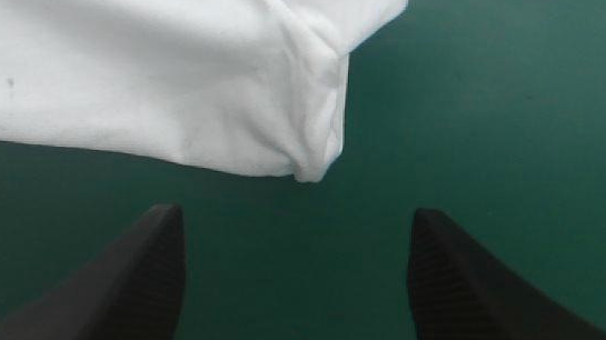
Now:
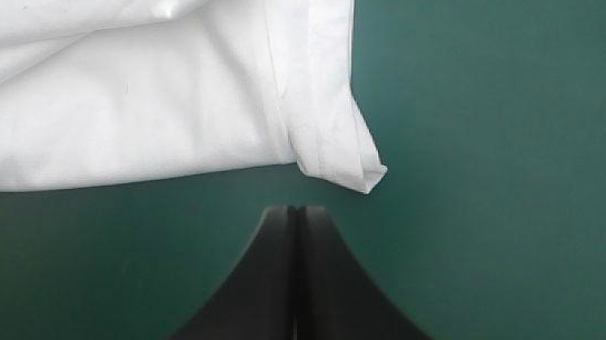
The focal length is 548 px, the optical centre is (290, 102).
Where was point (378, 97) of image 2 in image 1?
out of view
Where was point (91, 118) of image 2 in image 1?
out of view
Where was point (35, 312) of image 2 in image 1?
out of view
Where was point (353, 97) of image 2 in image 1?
out of view
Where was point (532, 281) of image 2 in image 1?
out of view
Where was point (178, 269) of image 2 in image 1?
out of view
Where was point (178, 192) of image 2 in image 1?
out of view
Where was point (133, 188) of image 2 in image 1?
out of view
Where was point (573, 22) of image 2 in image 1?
out of view
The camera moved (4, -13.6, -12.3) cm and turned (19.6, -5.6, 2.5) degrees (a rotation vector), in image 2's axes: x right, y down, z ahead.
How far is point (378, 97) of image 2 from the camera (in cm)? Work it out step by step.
In image 1: out of view, so can't triangulate
Depth by eye ~ 30.7 cm
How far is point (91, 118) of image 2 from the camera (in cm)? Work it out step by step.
In image 1: out of view, so can't triangulate
Depth by eye ~ 32.9 cm
